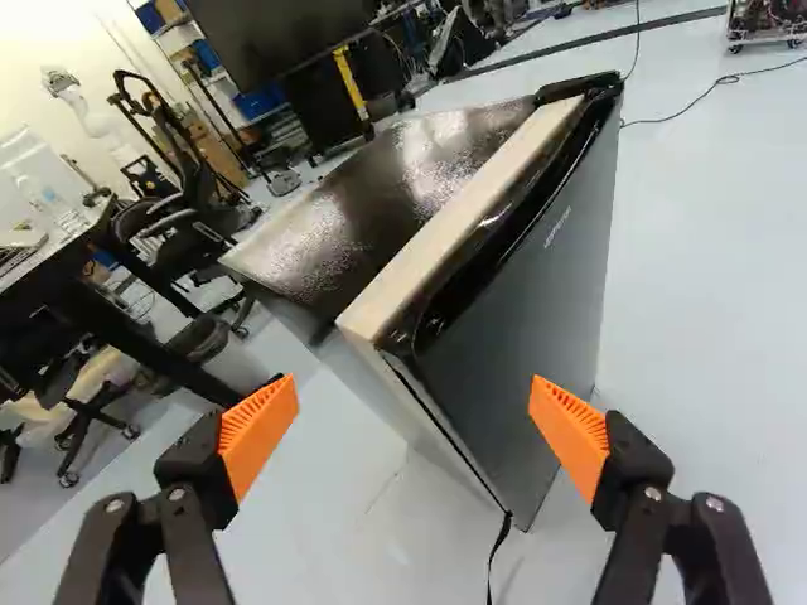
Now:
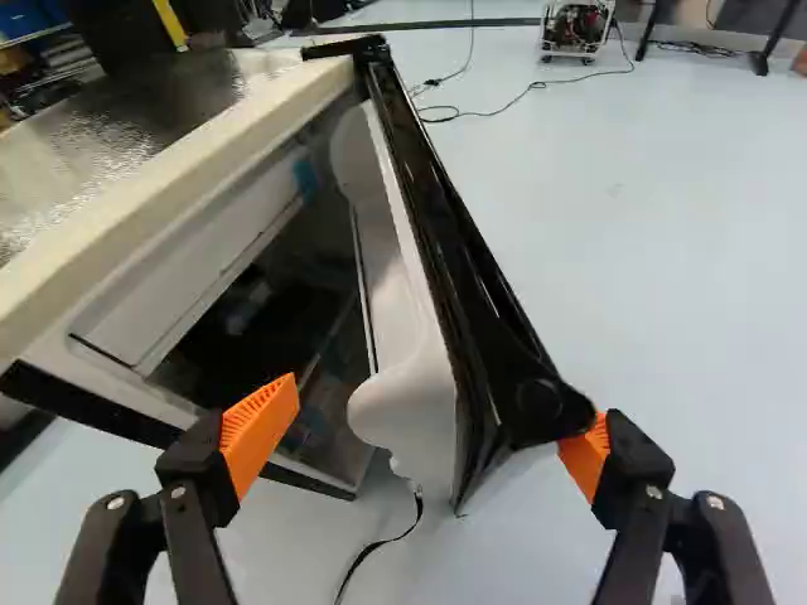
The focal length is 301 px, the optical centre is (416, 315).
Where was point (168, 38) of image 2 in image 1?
[352, 105]
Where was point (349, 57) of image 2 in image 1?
[583, 96]
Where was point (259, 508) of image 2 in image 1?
[422, 501]
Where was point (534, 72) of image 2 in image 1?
[720, 66]
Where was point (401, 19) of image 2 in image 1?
[551, 43]
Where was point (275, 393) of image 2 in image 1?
on the gripper
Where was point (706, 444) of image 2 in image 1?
out of view
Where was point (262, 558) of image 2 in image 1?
[425, 550]
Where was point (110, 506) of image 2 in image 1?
on the gripper
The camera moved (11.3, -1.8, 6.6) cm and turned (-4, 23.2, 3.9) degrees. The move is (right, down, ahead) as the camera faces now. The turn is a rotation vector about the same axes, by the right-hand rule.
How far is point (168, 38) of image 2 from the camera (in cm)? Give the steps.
In image 1: (352, 105)
Lens distortion: too large to triangulate
Depth by eye ≈ 279.8 cm
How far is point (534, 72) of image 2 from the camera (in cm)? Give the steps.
In image 1: (720, 66)
Lens distortion: too large to triangulate
Depth by eye ≈ 242.3 cm
